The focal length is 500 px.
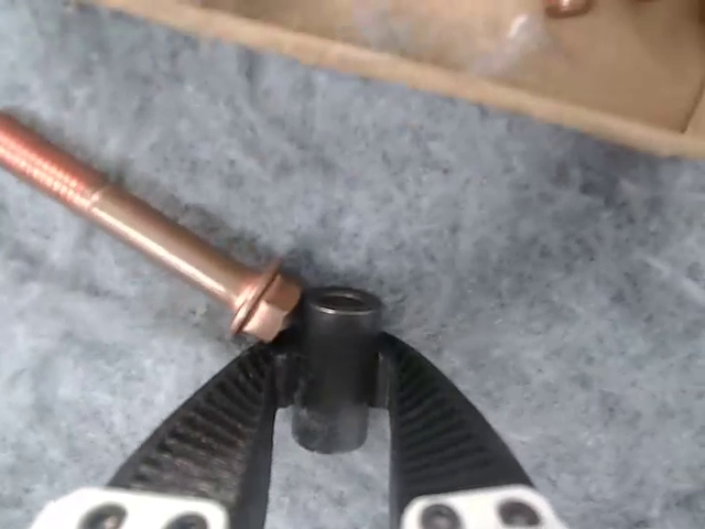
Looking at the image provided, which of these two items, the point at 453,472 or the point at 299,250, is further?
the point at 299,250

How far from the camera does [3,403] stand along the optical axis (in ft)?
0.382

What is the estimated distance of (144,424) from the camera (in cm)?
12.0

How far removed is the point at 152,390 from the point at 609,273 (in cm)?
11.0

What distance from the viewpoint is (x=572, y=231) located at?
113 millimetres

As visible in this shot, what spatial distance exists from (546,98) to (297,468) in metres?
0.104

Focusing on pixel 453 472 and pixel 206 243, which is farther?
pixel 206 243

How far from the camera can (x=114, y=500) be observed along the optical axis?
7.3 cm

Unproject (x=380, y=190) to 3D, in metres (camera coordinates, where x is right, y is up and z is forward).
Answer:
(0.004, 0.016, 0.108)

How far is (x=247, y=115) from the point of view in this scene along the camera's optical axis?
0.103 meters

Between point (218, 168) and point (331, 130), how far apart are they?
2.5cm

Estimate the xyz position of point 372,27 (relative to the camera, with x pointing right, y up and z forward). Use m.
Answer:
(0.002, 0.048, 0.101)

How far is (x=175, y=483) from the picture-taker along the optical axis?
0.262ft

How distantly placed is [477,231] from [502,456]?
0.048m

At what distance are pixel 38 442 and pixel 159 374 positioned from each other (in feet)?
0.116

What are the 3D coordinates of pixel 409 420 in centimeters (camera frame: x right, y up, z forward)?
(0.9, -3.0, 9.6)

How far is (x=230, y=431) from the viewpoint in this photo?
91 mm

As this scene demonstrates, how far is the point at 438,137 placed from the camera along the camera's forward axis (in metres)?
0.106

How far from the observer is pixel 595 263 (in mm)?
115

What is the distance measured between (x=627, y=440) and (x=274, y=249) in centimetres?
10.0
